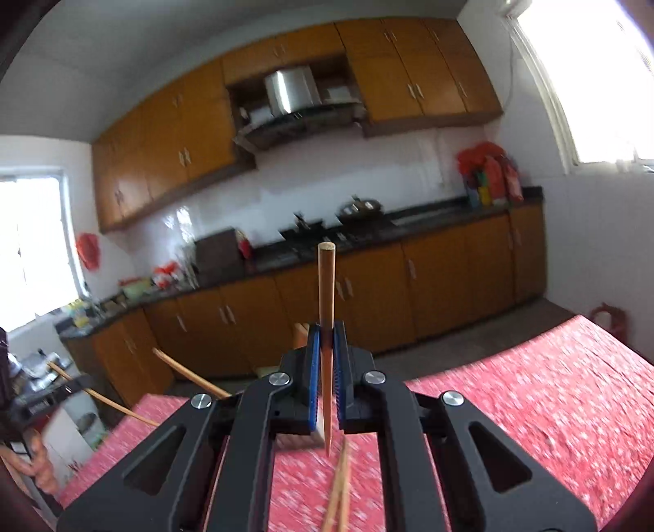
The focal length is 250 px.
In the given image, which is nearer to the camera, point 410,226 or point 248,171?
point 410,226

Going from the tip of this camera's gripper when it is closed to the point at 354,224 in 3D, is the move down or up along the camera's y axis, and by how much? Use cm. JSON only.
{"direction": "up", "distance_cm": 30.9}

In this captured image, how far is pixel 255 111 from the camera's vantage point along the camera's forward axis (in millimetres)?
1750

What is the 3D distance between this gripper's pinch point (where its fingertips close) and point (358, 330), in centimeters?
143.9

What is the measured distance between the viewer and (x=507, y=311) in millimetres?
1502

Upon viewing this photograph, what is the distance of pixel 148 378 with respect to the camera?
138.3 cm

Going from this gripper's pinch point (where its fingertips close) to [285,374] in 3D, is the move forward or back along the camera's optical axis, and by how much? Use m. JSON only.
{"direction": "back", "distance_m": 0.048}

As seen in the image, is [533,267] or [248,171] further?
[248,171]

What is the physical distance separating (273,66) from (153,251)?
1.98 m

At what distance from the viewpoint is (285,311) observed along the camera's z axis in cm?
149.4

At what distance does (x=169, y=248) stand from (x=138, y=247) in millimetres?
459

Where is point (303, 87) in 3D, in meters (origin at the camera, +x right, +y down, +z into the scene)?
(-0.161, -1.242, 1.435)

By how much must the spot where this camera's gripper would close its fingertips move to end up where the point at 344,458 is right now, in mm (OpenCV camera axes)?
(27, 261, 179)

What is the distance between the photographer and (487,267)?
138.6 centimetres

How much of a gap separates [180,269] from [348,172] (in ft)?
5.42

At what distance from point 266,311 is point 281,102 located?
4.630 feet

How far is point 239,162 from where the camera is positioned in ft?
5.11

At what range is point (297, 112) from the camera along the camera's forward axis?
1346mm

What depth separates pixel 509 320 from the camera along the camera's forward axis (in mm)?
1407

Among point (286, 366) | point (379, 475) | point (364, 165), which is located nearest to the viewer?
point (286, 366)

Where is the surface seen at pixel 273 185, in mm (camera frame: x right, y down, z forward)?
(-417, -634, 1894)

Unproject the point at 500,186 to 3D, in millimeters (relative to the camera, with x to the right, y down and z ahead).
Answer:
(1247, -569, 1434)

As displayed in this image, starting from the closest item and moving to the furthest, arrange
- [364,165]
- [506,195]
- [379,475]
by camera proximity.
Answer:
[379,475], [506,195], [364,165]

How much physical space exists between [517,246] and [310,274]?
4.540 feet

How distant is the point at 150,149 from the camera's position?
4.880ft

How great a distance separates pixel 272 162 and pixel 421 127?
121.1 cm

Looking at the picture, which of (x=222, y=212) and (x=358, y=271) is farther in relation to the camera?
(x=222, y=212)
